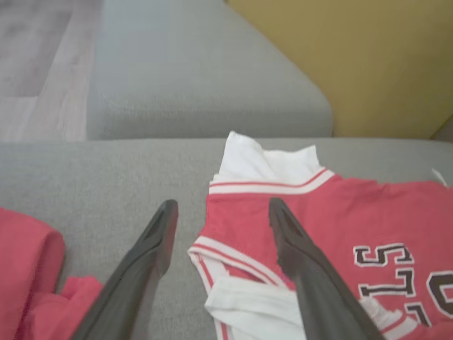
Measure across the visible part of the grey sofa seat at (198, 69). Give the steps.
Actual size ≈ 51.2 cm
Edges: (93, 69), (299, 69)
Apparent size = 299 - 93 = 206 px
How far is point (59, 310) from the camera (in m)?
0.144
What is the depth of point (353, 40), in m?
0.561
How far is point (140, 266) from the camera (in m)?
0.073
